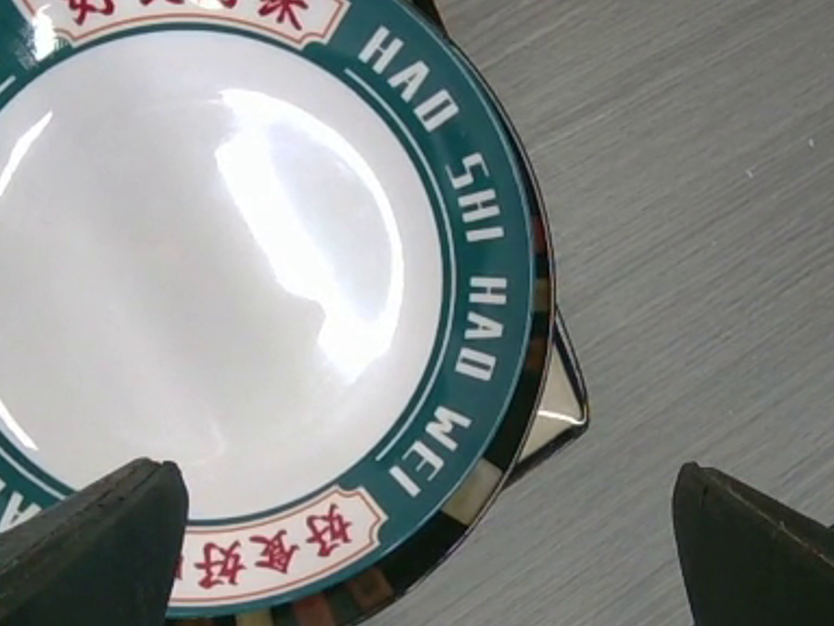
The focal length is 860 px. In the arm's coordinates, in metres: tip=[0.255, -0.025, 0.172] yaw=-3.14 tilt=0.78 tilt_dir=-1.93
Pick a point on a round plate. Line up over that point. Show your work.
Round plate: pixel (248, 261)
Where the gripper would land: (291, 370)
Error right in the picture: about -0.012 m
Error up in the picture: about 0.035 m
Picture right, in the arm's axes = (cos(yaw), sin(yaw)) = (cos(-3.14), sin(-3.14)) = (-1.000, -0.002)
Picture up, in the arm's axes = (-sin(yaw), cos(yaw)) = (0.002, -1.000)
Move = error right * picture right + error up * picture up = -0.012 * (-1.000, -0.002) + 0.035 * (0.002, -1.000) = (0.012, -0.035) m
Target = tip + move = (0.255, -0.025) + (0.012, -0.035) = (0.267, -0.060) m
Length of the move = sqrt(0.012^2 + (-0.035)^2) = 0.037 m
Already lined up (within 0.02 m)? 0.037 >= 0.02, so no
